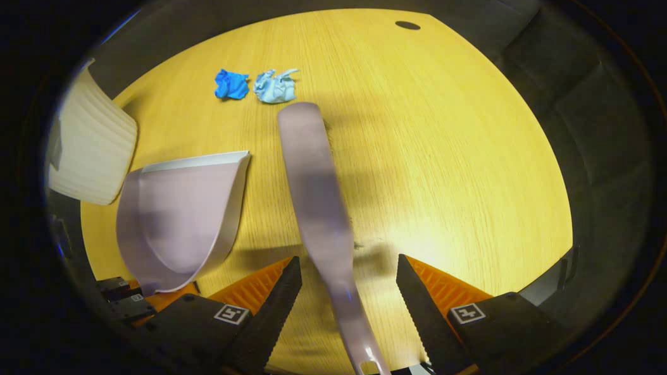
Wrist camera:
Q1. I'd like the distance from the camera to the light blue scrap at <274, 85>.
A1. 8.0 inches

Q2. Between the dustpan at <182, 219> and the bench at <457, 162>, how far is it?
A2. 12.5 inches

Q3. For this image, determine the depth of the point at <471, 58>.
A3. 9.3 inches

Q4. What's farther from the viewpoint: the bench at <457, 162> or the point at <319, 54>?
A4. The point at <319, 54>

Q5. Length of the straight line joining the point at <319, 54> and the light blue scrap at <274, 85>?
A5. 4.2 inches

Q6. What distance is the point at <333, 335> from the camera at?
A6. 5.7 inches

